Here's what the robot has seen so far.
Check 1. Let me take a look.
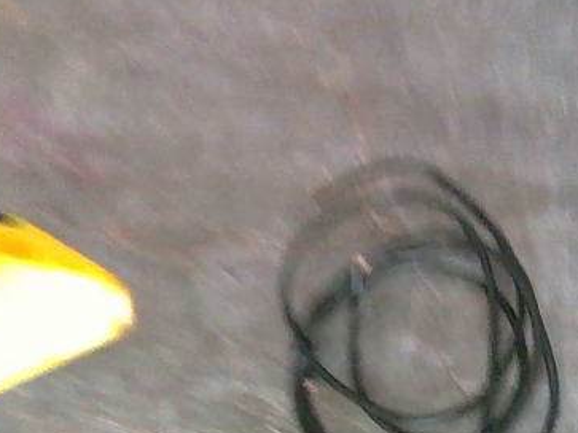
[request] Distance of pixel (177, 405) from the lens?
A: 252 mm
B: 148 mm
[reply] A
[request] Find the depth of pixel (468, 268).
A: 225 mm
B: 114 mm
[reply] A
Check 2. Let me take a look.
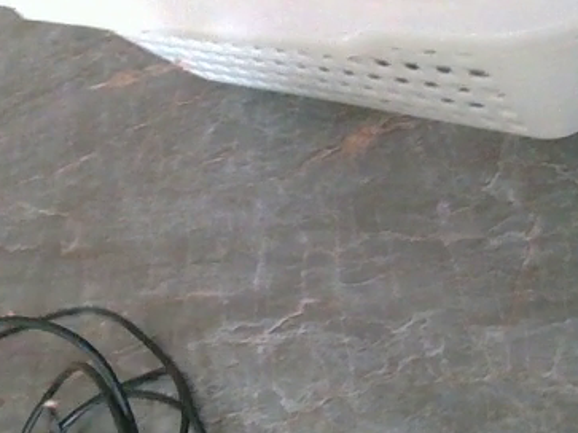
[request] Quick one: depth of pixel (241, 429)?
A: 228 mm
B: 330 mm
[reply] A
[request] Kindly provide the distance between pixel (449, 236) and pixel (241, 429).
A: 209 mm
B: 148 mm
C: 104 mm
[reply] C
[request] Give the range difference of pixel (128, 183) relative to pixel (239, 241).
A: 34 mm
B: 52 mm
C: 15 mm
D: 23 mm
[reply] B
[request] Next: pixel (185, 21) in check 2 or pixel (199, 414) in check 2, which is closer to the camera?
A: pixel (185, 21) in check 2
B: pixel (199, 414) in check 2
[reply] A
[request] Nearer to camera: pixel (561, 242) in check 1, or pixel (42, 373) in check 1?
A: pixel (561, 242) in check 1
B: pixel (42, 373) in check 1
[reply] A
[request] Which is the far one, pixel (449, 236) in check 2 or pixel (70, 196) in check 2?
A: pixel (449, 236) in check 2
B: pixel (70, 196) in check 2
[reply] B
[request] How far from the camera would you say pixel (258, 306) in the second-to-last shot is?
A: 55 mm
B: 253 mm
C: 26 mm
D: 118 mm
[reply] B
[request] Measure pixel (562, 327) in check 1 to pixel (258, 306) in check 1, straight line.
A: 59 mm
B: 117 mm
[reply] B
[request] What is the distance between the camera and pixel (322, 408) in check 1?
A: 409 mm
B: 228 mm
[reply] B
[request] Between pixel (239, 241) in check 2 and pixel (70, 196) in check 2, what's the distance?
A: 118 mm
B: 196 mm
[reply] A
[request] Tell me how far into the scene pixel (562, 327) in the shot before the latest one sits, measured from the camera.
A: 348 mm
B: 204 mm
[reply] B
